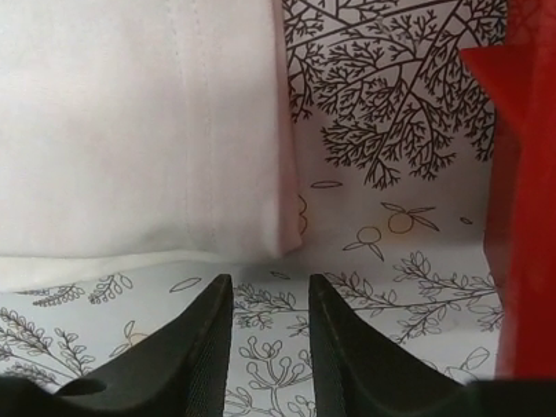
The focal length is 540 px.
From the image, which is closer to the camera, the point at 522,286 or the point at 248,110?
the point at 522,286

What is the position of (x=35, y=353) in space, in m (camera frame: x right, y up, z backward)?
(-0.081, -0.048, -0.178)

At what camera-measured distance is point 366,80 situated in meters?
0.124

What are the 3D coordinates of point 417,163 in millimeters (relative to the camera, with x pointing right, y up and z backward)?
(34, 11, -134)

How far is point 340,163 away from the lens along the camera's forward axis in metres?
0.135

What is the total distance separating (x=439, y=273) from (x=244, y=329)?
6.1 centimetres

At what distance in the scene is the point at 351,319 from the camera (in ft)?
0.355

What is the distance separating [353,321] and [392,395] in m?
0.037

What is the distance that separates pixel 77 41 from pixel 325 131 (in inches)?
2.38

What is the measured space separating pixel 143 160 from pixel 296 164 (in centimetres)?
3.9

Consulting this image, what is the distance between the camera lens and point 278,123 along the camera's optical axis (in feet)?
0.422

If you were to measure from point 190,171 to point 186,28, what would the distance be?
0.117ft

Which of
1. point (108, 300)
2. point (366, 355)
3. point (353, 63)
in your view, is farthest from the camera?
point (108, 300)

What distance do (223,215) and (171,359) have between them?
63 mm

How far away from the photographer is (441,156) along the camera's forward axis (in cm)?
13.3

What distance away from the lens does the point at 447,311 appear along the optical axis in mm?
160

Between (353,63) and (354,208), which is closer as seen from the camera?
(353,63)

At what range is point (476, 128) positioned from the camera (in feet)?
0.422

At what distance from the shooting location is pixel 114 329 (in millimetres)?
170

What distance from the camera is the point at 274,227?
0.144 m

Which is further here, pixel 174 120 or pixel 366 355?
pixel 174 120

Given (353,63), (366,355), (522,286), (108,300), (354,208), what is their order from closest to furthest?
(522,286) → (366,355) → (353,63) → (354,208) → (108,300)

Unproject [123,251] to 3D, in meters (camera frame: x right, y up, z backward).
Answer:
(-0.044, -0.012, -0.153)
